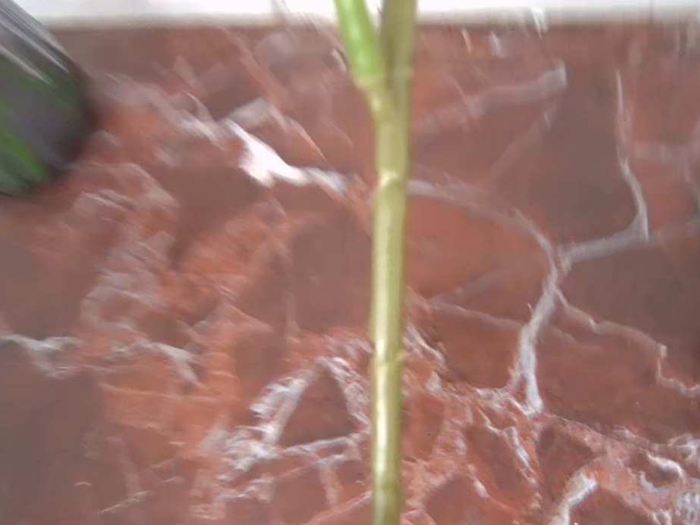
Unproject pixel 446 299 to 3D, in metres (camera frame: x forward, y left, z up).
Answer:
(0.270, -0.052, -0.020)

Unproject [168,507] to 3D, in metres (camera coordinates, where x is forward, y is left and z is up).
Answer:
(0.257, 0.093, -0.119)

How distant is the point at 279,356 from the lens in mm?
276

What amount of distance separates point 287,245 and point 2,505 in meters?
0.202

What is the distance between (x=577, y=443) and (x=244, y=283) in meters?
0.193

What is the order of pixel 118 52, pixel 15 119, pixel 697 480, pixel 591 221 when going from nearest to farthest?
pixel 697 480
pixel 591 221
pixel 15 119
pixel 118 52

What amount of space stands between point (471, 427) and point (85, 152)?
289 mm

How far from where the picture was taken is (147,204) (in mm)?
325

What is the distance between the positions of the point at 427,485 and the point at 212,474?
0.366 feet

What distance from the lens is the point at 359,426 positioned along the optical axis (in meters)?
0.254

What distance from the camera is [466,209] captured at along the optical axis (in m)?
0.287

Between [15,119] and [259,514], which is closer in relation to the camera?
[259,514]

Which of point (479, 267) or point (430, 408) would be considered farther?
point (479, 267)

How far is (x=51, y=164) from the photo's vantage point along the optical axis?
327 mm

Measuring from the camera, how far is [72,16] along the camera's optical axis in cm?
39.6

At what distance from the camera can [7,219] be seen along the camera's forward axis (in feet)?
1.116

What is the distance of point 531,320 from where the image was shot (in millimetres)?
258
